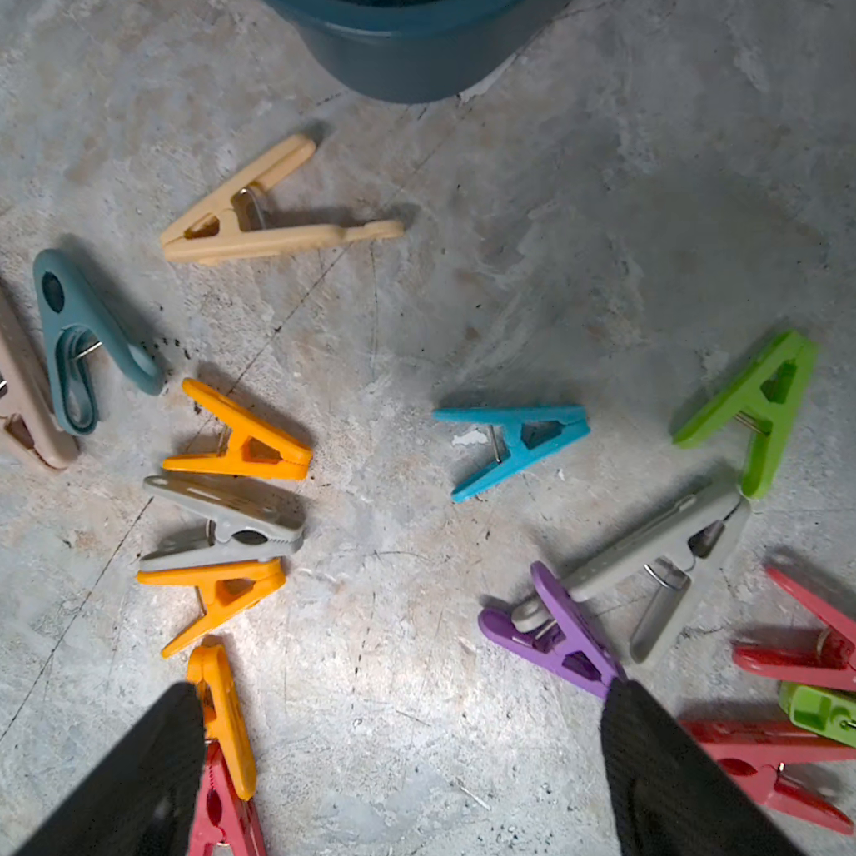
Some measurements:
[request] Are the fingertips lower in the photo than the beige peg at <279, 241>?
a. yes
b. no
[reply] a
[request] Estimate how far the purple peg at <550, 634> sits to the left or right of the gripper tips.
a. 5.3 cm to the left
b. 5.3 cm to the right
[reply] b
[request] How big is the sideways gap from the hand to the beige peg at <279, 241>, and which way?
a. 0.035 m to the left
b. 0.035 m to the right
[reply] a
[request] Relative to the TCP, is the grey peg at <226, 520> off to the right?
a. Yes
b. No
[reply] b
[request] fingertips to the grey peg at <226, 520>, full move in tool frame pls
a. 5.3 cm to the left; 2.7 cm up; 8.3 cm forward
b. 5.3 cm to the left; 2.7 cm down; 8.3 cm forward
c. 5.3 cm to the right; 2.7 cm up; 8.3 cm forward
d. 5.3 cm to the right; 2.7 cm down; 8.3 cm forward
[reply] b
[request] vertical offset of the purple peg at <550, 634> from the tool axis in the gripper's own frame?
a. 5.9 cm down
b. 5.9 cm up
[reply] a
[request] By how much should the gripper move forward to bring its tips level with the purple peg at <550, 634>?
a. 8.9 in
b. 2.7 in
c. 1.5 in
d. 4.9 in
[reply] b
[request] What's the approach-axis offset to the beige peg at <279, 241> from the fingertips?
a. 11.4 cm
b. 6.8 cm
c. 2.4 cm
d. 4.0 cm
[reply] a
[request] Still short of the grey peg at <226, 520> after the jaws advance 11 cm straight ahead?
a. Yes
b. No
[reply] b
